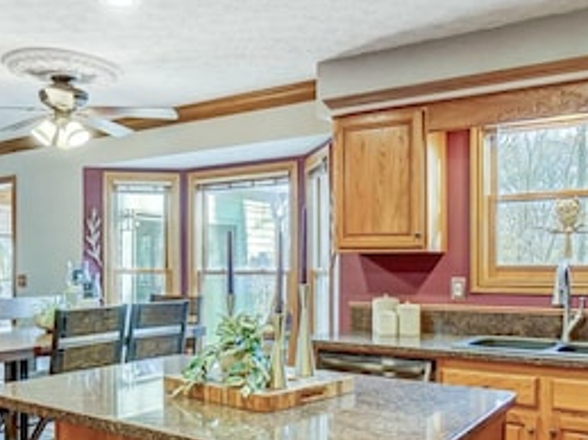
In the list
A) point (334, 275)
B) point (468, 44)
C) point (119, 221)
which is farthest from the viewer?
point (119, 221)

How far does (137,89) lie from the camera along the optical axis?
15.0ft

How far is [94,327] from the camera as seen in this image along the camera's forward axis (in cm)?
319

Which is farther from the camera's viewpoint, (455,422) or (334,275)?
(334,275)

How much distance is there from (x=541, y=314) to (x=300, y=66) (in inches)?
75.4

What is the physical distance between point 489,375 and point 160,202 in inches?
138

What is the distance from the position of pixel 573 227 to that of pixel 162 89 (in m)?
2.63

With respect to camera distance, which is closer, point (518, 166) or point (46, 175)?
point (518, 166)

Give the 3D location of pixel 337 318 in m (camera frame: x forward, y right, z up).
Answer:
(4.32, 0.26, -0.63)

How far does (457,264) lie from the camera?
151 inches

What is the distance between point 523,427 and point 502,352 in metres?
0.32

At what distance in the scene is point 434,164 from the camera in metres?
3.78

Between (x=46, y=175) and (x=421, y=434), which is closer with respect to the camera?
(x=421, y=434)

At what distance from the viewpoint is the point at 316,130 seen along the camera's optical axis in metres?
4.51

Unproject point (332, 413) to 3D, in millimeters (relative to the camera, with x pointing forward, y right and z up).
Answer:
(1763, 95, -506)

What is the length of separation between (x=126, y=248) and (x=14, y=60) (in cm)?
241

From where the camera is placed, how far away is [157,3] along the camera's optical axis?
10.1 feet

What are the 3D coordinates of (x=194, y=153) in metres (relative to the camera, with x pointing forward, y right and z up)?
(5.14, -0.77, 0.49)

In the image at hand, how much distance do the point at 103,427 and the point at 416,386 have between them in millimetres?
979

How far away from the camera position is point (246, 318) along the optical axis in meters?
1.92

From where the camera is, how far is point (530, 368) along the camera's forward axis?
3.00 m

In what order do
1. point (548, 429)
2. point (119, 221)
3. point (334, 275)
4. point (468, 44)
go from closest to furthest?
1. point (548, 429)
2. point (468, 44)
3. point (334, 275)
4. point (119, 221)

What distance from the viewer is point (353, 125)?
3926 mm
